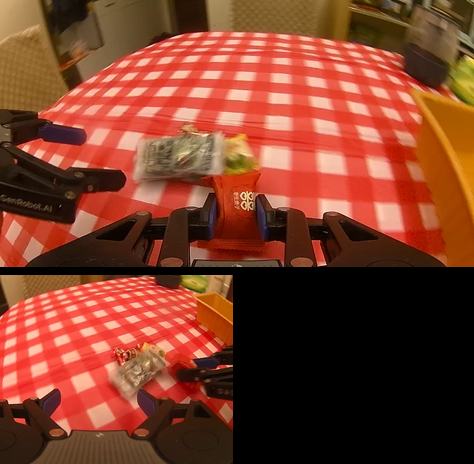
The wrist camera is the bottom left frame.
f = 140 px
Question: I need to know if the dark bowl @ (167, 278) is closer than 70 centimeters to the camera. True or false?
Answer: true

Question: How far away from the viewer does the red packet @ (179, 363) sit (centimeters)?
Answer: It's roughly 19.3 centimeters from the lens.

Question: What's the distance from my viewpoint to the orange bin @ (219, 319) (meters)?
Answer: Somewhere near 0.262 meters.

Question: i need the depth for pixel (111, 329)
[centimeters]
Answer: I'd estimate 28.5 centimeters.

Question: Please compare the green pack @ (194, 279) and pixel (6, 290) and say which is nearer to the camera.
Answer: The nearer one is the green pack @ (194, 279).

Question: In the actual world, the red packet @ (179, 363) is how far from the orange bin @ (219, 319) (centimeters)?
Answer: Somewhere around 19.9 centimeters.

